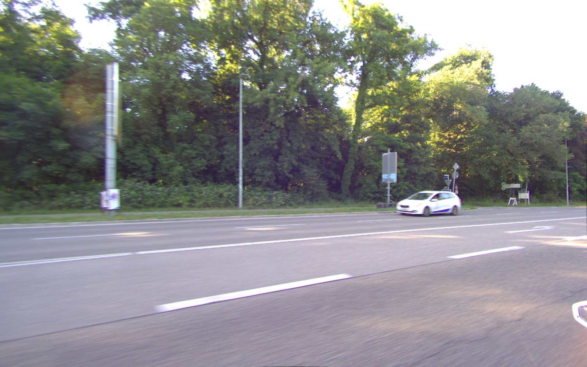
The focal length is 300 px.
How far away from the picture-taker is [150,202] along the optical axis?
1742 cm

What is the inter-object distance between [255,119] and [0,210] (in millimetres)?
14711

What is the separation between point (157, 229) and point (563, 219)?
1963cm

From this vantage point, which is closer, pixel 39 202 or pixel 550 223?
pixel 550 223

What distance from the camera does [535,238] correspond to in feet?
30.6

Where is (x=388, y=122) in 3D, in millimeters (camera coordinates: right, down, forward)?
(8613, -5585, 27847)

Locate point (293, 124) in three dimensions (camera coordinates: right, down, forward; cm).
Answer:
(-18, -443, 2263)

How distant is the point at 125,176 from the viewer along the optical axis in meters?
21.2

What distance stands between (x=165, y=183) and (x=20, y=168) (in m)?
7.03

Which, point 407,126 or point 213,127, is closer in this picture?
point 213,127

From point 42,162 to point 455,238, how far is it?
20026mm

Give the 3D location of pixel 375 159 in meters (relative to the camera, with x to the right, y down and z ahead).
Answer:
(7.33, -2.34, 27.66)

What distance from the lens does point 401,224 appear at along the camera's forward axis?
40.7 feet

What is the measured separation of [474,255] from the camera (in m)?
6.77

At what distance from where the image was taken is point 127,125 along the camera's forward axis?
18475 mm

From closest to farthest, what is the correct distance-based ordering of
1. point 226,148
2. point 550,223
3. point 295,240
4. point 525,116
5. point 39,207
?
point 295,240 → point 550,223 → point 39,207 → point 226,148 → point 525,116

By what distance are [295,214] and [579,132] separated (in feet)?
172

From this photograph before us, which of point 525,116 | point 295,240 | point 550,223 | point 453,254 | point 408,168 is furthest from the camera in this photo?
point 525,116

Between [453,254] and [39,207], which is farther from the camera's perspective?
[39,207]

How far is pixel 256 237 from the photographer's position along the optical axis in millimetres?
8741

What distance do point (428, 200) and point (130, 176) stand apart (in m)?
18.0

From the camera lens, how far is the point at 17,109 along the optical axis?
14682 millimetres

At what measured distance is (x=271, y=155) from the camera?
73.2 feet
